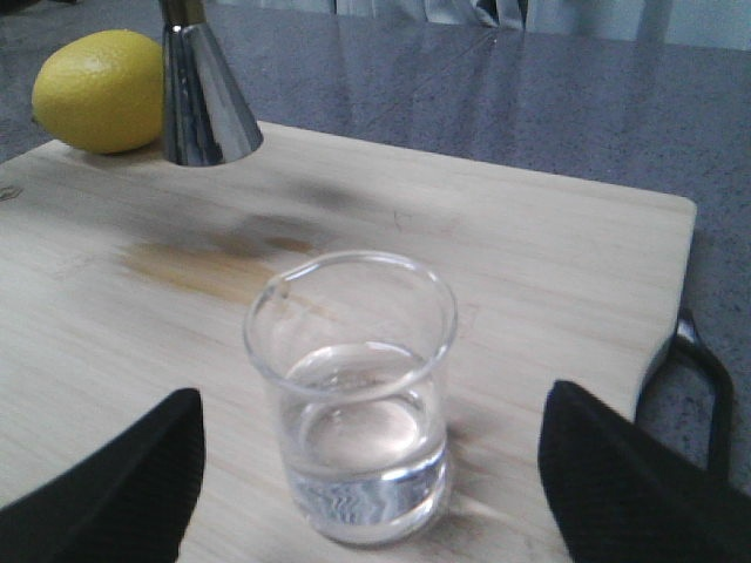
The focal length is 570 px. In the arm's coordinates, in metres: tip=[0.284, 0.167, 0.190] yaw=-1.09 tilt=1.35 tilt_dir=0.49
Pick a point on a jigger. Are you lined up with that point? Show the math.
Jigger: pixel (212, 129)
Spot straight below the gripper: (398, 561)
Error right in the picture ≈ -0.060 m
Error up in the picture ≈ 0.135 m
Picture right, in the arm's axes = (cos(yaw), sin(yaw)) = (cos(-1.09), sin(-1.09)) = (0.462, -0.887)
Picture up, in the arm's axes = (-sin(yaw), cos(yaw)) = (0.887, 0.462)
Move = error right · picture right + error up · picture up = -0.060 · (0.462, -0.887) + 0.135 · (0.887, 0.462) = (0.092, 0.116) m
Target = tip + move = (0.284, 0.167) + (0.092, 0.116) = (0.376, 0.283) m
Length of the move = √(0.092² + 0.116²) = 0.148 m
Lined up (within 0.02 m)? 0.148 ≥ 0.02, so no
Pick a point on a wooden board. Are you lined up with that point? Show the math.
Wooden board: pixel (136, 257)
Spot straight below the gripper: (398, 561)
Error right in the picture ≈ -0.111 m
Error up in the picture ≈ 0.145 m
Picture right, in the arm's axes = (cos(yaw), sin(yaw)) = (cos(-1.09), sin(-1.09)) = (0.462, -0.887)
Picture up, in the arm's axes = (-sin(yaw), cos(yaw)) = (0.887, 0.462)
Move = error right · picture right + error up · picture up = -0.111 · (0.462, -0.887) + 0.145 · (0.887, 0.462) = (0.077, 0.165) m
Target = tip + move = (0.284, 0.167) + (0.077, 0.165) = (0.361, 0.332) m
Length of the move = √(0.077² + 0.165²) = 0.182 m
Lined up (within 0.02 m)? 0.182 ≥ 0.02, so no
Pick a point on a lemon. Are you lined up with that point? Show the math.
Lemon: pixel (97, 87)
Spot straight below the gripper: (398, 561)
Error right in the picture ≈ -0.146 m
Error up in the picture ≈ 0.236 m
Picture right, in the arm's axes = (cos(yaw), sin(yaw)) = (cos(-1.09), sin(-1.09)) = (0.462, -0.887)
Picture up, in the arm's axes = (-sin(yaw), cos(yaw)) = (0.887, 0.462)
Move = error right · picture right + error up · picture up = -0.146 · (0.462, -0.887) + 0.236 · (0.887, 0.462) = (0.142, 0.239) m
Target = tip + move = (0.284, 0.167) + (0.142, 0.239) = (0.426, 0.406) m
Length of the move = √(0.142² + 0.239²) = 0.278 m
Lined up (within 0.02 m)? 0.278 ≥ 0.02, so no
